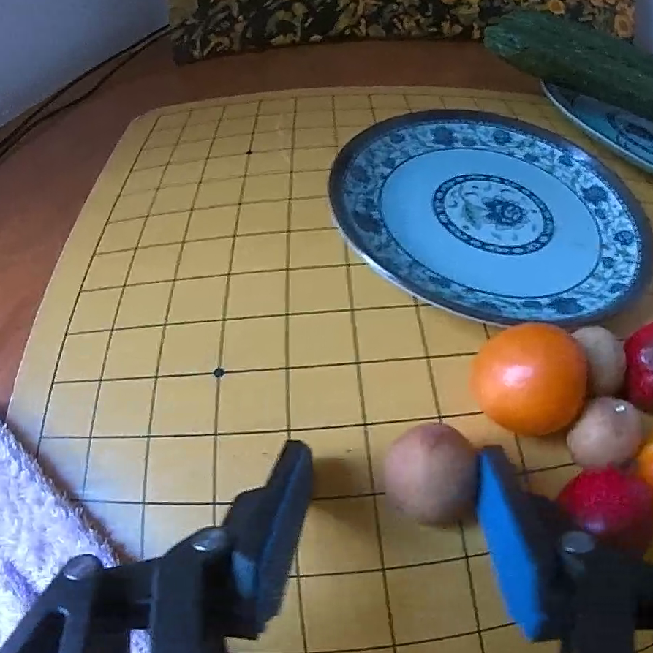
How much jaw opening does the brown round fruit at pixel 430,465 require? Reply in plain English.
To fit around the brown round fruit at pixel 430,465, the fingers should spread 2.4 cm.

